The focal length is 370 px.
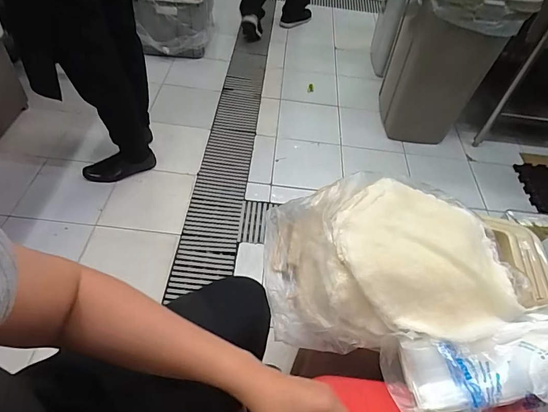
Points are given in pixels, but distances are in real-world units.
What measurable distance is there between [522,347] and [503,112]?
159.4 centimetres

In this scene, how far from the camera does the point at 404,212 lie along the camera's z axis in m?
0.620

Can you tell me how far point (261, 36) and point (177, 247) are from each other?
151.8 centimetres

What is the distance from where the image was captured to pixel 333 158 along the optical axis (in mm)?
1734

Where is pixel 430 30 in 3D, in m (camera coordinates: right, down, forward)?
(0.618, -0.695, 1.480)

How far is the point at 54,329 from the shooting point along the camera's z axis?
1.273 feet

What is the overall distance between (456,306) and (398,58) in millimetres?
1568

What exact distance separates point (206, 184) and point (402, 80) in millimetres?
1015

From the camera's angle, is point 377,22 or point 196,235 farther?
point 377,22

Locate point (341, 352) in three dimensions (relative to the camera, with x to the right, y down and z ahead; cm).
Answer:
(9.9, 21.6, 55.4)

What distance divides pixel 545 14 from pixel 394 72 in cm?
64.9

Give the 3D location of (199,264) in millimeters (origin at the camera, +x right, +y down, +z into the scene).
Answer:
(-266, 208, 1332)

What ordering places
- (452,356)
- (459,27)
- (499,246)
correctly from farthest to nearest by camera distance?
(459,27) → (499,246) → (452,356)

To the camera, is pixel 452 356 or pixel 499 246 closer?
pixel 452 356

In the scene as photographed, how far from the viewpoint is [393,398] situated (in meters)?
0.533

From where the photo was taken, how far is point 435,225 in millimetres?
612

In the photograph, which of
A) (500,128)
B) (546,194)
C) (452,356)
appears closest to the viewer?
(452,356)

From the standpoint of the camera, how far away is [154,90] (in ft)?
6.751

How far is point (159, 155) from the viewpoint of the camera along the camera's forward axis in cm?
160.6

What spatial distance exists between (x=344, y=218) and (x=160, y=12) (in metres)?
1.866

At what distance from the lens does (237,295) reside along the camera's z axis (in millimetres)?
660

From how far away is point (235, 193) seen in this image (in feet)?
5.012
